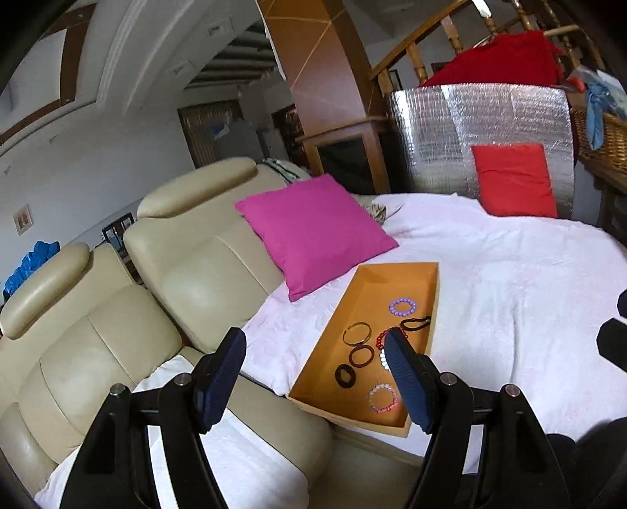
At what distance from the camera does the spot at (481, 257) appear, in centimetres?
The depth is 54.9cm.
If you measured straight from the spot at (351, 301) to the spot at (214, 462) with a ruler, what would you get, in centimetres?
Around 44.4cm, point to point.
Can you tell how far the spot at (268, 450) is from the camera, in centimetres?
Approximately 31.7cm.
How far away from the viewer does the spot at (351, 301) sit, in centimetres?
I'd say 54.5cm.
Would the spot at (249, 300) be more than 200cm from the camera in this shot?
nope
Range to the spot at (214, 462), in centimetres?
About 28.7cm from the camera.
